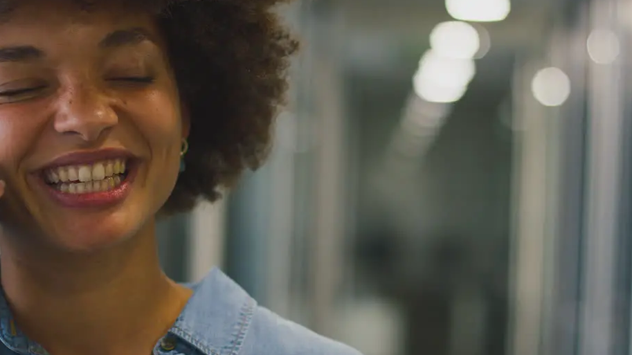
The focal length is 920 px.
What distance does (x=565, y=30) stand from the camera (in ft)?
19.4

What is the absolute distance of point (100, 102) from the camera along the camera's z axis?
111 centimetres

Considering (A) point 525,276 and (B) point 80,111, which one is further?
(A) point 525,276

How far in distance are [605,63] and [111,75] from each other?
4022mm

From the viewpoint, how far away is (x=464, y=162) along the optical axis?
42.6 ft

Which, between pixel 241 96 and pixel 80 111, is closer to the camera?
pixel 80 111

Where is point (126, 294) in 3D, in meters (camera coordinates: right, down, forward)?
(-0.26, 0.16, 1.24)

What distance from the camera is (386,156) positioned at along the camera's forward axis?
13.5m

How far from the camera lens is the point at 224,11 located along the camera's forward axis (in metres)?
1.35

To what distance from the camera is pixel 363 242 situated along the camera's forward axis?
12682 mm

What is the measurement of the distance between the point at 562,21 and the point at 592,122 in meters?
1.16

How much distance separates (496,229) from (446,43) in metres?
5.76

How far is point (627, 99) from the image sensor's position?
13.9ft

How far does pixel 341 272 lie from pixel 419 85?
2.15 m

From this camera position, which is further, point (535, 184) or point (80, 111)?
point (535, 184)

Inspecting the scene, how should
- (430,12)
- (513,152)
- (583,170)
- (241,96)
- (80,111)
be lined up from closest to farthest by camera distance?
(80,111), (241,96), (583,170), (430,12), (513,152)

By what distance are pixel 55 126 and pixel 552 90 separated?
18.7ft

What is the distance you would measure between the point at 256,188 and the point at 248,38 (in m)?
2.89

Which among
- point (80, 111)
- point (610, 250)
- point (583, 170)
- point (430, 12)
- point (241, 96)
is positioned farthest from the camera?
point (430, 12)

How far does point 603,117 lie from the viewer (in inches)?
189

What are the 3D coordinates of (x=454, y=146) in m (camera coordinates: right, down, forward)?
(1.95, -0.44, 13.06)

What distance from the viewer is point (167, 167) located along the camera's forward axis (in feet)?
3.98

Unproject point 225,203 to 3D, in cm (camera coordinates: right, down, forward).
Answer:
(-36, 10, 369)
